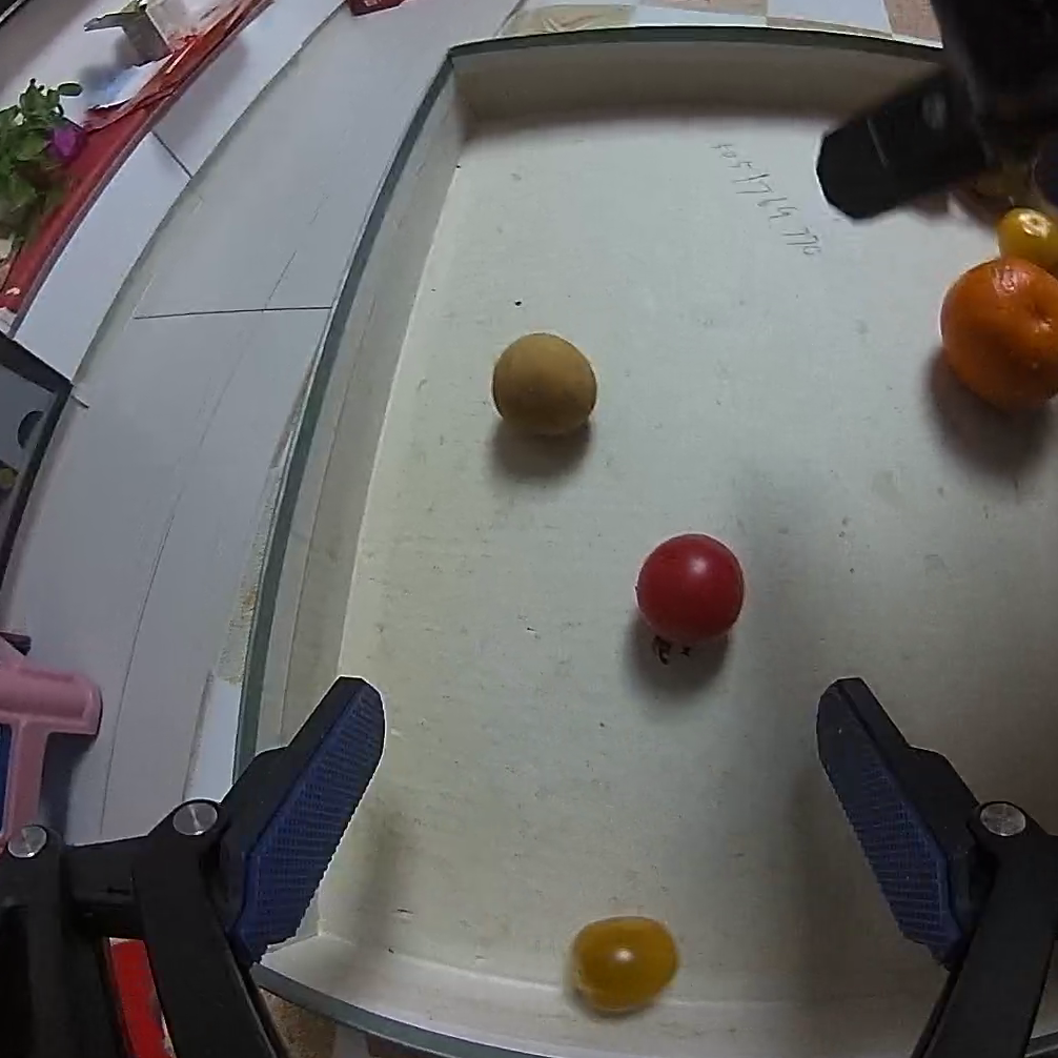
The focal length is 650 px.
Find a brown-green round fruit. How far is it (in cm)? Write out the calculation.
Position in the image: (543, 382)
Opposite edges: (496, 361), (592, 409)
Size in the image = √((592 - 496)² + (409 - 361)²) = 107 px
Real size ≈ 2.5 cm
Distance from the camera = focal length · real size / size in the image = 650 · 2.5 / 107 = 15.2 cm
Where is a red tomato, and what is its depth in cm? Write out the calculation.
Position in the image: (689, 587)
Opposite edges: (675, 536), (704, 640)
Size in the image = √((704 - 675)² + (640 - 536)²) = 108 px
Real size ≈ 2.2 cm
Distance from the camera = focal length · real size / size in the image = 650 · 2.2 / 108 = 13.2 cm
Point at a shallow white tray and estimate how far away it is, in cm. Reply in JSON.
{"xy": [1011, 582], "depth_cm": 13.6}
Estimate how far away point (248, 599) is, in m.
0.166
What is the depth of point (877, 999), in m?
0.107
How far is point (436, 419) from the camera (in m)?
0.173
